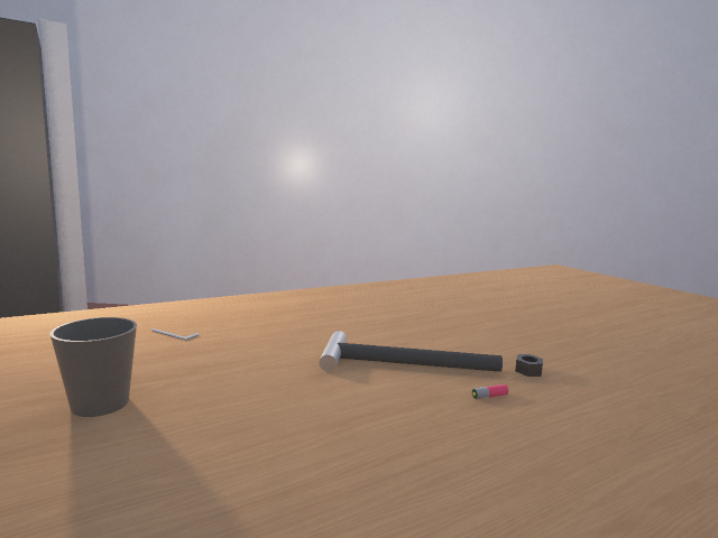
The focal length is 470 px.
> What is the distance between the camera and the nut at (528, 365)? A rough figure will do. Use a full sentence.
The estimated depth of the nut at (528, 365) from the camera is 71 centimeters.
> Let me know the depth of the cup at (95, 363). A rough figure will do. Use a full sentence.
Measured from the camera, the cup at (95, 363) is 53 centimeters away.
> What's the as-the-crow-flies distance from the cup at (95, 363) to the nut at (528, 365)? A rough figure will do. Use a full sentence.
Measured in 3D, the distance from the cup at (95, 363) to the nut at (528, 365) is 58 centimeters.
> How far away does the spot at pixel (311, 379) sit from the point where this was shot? A rough figure will do. Use a full sentence.
The range from the camera to the spot at pixel (311, 379) is 67 centimeters.
> What distance is the hammer at (404, 355) from the camera at? A rough figure will do. Use a full sentence.
The distance from the camera to the hammer at (404, 355) is 73 centimeters.
> dist the hammer at (404, 355) to the spot at pixel (66, 370)? A rough figure will do. Reply in plain English.
Straight-line distance, the hammer at (404, 355) to the spot at pixel (66, 370): 45 centimeters.
> the depth at the battery at (489, 391)? A rough figure will do. Use a full sentence.
The distance between the lens and the battery at (489, 391) is 63 centimeters.
